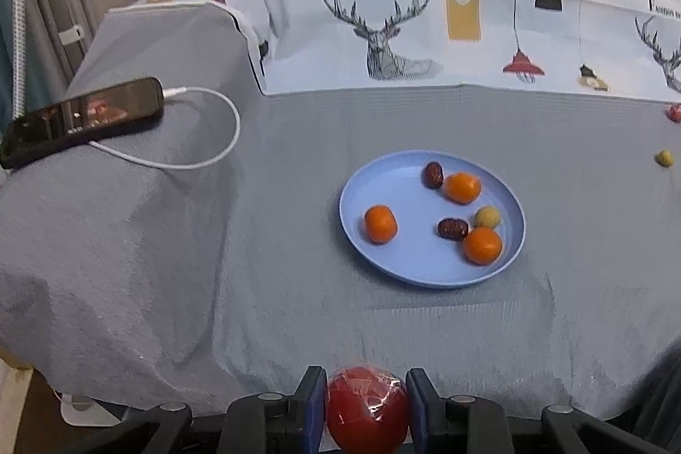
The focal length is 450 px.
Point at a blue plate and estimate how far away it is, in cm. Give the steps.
Position in the image: (382, 263)
Edges: (345, 183), (516, 255)
Apparent span = √((516 − 345)² + (255 − 183)²) = 186 px
True span ≈ 19.6 cm
Distance from the camera = focal length × true span / apparent span = 450 × 19.6 / 186 = 47.4 cm
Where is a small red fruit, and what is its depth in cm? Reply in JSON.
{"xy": [675, 112], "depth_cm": 62.2}
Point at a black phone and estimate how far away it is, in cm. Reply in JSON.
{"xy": [82, 121], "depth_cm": 31.4}
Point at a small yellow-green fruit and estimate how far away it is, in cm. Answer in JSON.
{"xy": [665, 157], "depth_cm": 55.4}
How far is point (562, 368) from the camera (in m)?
0.376
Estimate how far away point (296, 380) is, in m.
0.369
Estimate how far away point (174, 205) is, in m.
0.341
